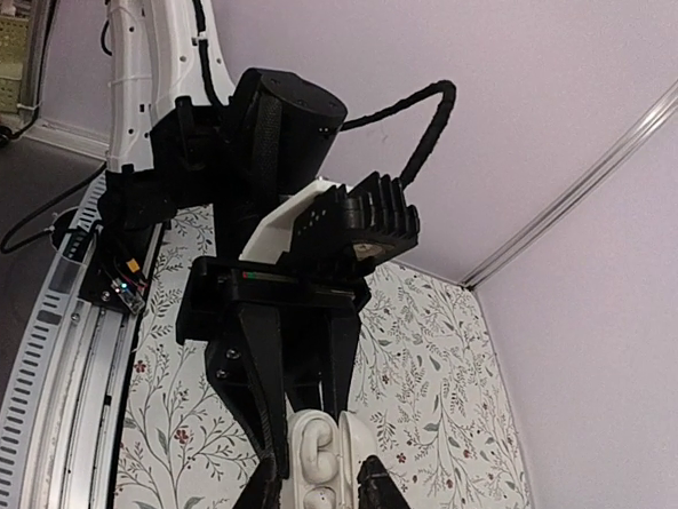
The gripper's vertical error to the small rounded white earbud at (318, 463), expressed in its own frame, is 5 centimeters down.
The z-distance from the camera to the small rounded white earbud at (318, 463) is 15 centimeters.
